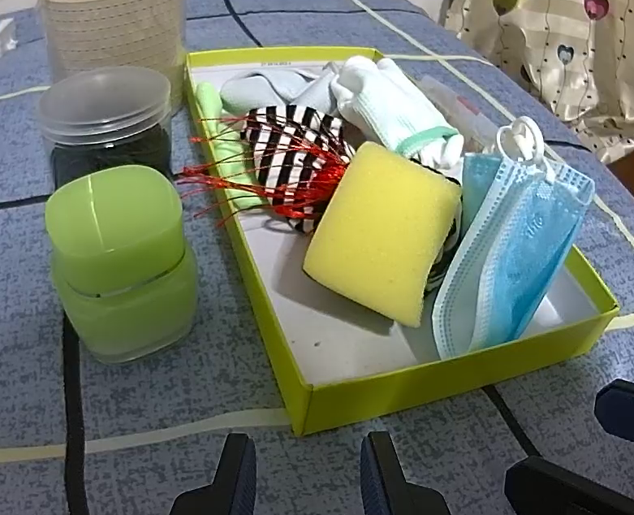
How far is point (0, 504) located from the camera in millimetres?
129

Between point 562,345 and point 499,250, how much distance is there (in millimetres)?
65

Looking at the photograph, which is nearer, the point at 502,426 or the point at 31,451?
the point at 31,451

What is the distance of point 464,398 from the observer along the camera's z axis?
0.620 feet

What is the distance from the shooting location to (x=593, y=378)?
0.657 ft

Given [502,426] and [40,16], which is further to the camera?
[40,16]

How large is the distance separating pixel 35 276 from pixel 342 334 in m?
0.146

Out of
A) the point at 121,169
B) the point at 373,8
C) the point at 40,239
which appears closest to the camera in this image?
the point at 121,169

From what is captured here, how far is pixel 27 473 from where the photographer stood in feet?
0.457

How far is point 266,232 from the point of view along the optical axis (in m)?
0.242

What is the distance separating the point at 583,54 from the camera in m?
0.725

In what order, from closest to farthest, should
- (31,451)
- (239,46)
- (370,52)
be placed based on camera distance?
(31,451) < (370,52) < (239,46)

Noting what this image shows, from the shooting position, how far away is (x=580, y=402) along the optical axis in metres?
0.190

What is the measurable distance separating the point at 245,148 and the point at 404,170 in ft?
0.326

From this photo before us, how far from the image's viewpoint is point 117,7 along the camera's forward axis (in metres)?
0.239

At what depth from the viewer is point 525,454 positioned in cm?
16.8

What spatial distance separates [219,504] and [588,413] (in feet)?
0.565

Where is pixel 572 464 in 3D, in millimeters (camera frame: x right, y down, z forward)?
(102, 78, 166)

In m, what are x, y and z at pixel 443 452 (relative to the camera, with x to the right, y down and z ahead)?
(0.047, 0.070, 0.169)

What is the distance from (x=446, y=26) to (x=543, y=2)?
17.6 centimetres

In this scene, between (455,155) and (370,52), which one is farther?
(370,52)

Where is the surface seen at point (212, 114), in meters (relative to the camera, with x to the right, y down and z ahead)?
(-0.056, -0.079, 0.262)

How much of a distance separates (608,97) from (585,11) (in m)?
0.153
